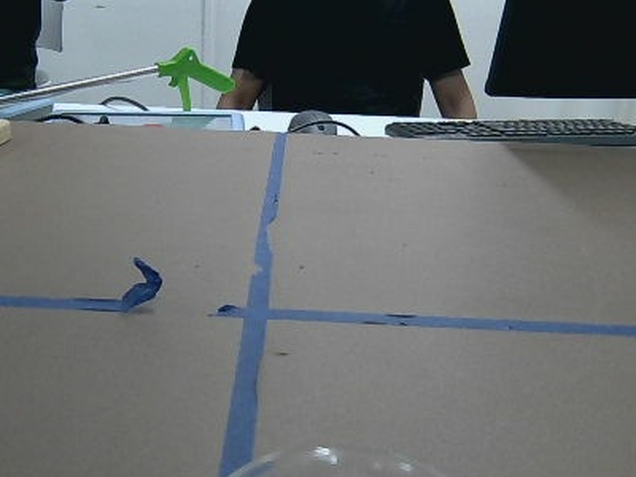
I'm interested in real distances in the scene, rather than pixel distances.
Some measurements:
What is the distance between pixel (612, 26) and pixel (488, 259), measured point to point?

Around 0.467 m.

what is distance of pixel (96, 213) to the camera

Close to 0.451 m.

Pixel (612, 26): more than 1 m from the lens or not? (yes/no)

No

